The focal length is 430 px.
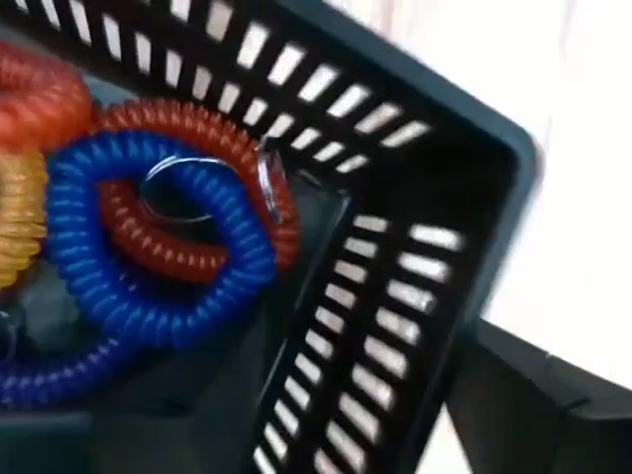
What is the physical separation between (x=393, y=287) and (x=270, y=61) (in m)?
0.055

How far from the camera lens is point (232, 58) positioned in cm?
8.8

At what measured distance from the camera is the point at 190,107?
104mm

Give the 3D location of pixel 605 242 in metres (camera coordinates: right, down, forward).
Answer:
(0.107, 0.002, 0.160)

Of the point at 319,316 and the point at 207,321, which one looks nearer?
the point at 207,321

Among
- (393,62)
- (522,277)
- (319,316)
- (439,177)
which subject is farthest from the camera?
(522,277)

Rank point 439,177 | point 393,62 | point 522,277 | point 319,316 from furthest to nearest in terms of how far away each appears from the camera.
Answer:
point 522,277
point 319,316
point 439,177
point 393,62

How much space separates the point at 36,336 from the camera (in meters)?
0.106

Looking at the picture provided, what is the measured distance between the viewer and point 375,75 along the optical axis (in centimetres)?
7.6

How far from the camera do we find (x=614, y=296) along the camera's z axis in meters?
0.164

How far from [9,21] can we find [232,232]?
0.252 ft

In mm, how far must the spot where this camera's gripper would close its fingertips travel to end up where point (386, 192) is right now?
34

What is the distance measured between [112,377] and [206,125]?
0.066 m

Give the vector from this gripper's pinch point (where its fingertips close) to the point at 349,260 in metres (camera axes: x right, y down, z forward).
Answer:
(0.002, -0.014, 0.010)

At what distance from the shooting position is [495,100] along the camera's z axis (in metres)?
0.141

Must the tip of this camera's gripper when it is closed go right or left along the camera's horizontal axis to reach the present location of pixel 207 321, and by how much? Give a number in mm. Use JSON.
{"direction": "left", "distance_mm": 32}

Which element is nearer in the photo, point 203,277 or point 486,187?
point 486,187

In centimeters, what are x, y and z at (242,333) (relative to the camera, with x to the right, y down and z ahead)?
(-1.5, 1.9, 8.5)

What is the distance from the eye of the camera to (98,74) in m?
0.109

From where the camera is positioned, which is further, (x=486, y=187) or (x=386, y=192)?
(x=386, y=192)

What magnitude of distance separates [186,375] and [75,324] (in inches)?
2.34

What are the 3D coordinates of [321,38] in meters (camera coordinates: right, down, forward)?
(0.001, -0.034, 0.073)

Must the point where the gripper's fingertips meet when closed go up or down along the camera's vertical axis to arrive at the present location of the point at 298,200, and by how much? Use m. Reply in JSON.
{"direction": "up", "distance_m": 0.031}

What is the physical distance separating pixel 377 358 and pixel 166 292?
0.174 ft

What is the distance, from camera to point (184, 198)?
11.1cm

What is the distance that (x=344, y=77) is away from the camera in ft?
0.261

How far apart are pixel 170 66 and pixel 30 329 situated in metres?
0.075
